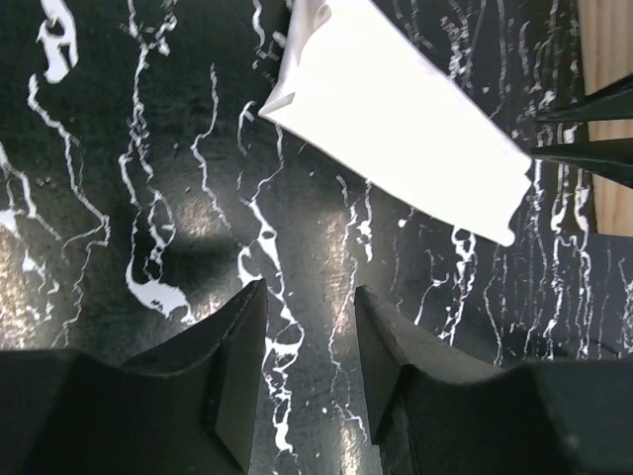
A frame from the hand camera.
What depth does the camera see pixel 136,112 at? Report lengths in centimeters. Depth: 17.6 cm.
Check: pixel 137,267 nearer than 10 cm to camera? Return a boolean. false
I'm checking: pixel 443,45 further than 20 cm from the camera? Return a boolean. true
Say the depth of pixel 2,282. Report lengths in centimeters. 15.8 cm.
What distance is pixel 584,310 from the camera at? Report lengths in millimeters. Somewhere near 398 mm.
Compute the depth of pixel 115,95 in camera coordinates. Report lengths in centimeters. It's about 17.1 cm away.
